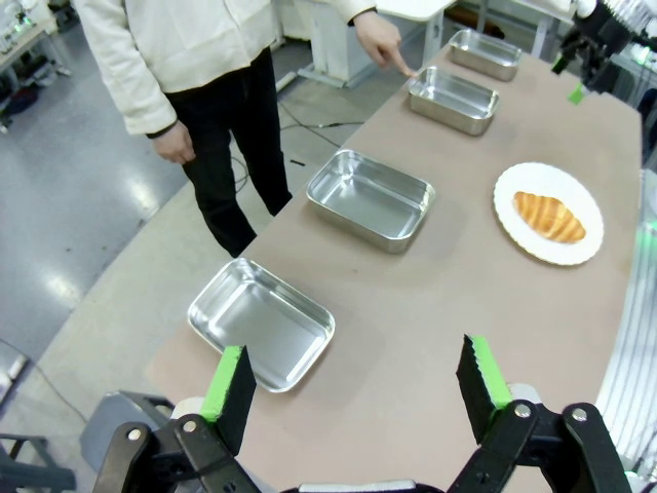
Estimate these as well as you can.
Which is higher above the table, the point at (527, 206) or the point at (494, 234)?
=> The point at (527, 206).
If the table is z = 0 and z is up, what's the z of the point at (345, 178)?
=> Approximately 21 mm.
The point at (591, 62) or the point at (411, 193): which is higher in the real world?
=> The point at (591, 62).
